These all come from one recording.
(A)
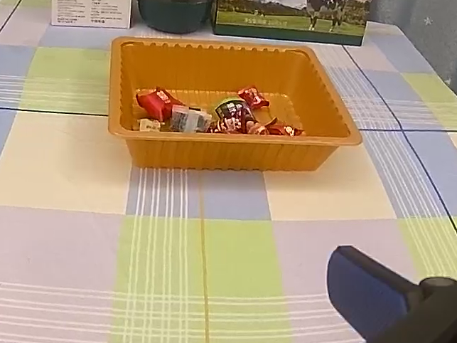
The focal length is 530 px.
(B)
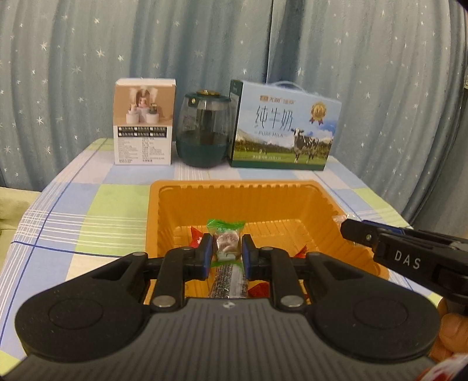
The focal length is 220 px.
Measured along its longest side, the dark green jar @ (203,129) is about 17.2 centimeters.
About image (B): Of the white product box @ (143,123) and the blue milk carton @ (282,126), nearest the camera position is the white product box.
